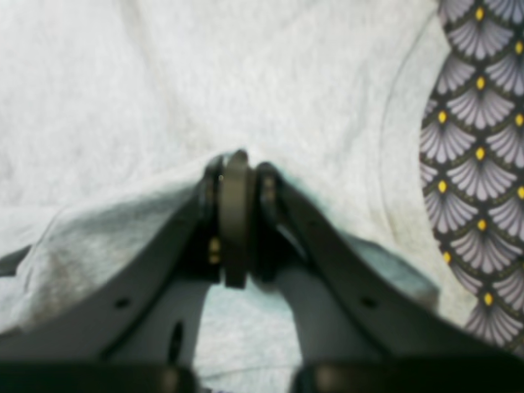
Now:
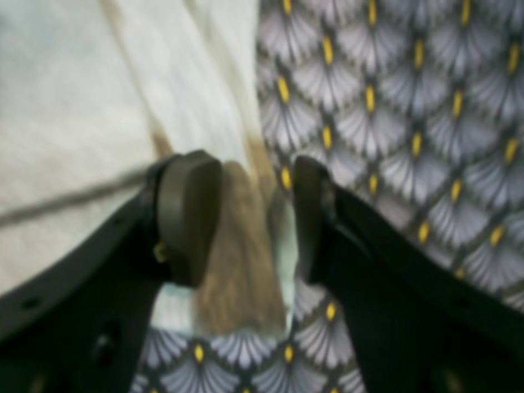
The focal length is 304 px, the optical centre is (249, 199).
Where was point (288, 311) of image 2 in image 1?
hidden
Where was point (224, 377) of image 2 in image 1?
out of view
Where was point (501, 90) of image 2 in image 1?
out of view
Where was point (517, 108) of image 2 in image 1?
out of view
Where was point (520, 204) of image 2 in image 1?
out of view
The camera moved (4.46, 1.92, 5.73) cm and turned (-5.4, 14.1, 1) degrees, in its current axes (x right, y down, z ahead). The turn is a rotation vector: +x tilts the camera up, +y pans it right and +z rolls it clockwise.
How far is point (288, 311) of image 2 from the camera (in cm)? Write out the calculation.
Match in image 1: hidden, so can't triangulate
Depth by eye: about 13.4 cm
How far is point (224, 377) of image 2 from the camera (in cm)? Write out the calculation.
Match in image 1: out of view, so can't triangulate
Depth by eye: about 13.3 cm
